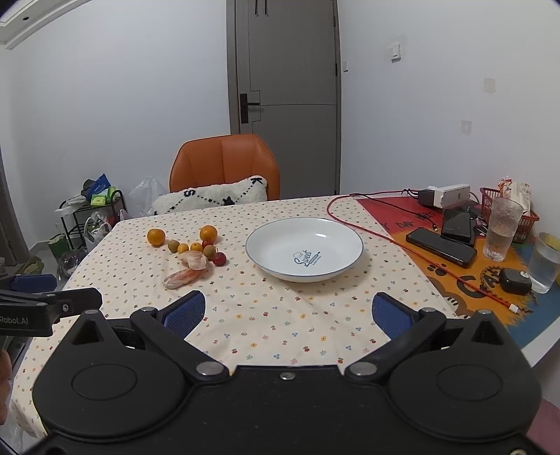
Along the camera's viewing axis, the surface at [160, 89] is 1.66 meters out.
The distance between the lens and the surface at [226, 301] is 0.38 meters.
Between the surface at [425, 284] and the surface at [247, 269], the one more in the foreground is the surface at [425, 284].
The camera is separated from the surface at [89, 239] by 1.63 meters.
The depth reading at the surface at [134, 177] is 1.91 meters.
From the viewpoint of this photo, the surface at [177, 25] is 1.44 meters away.
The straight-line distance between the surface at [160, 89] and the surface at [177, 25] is 0.56 meters.
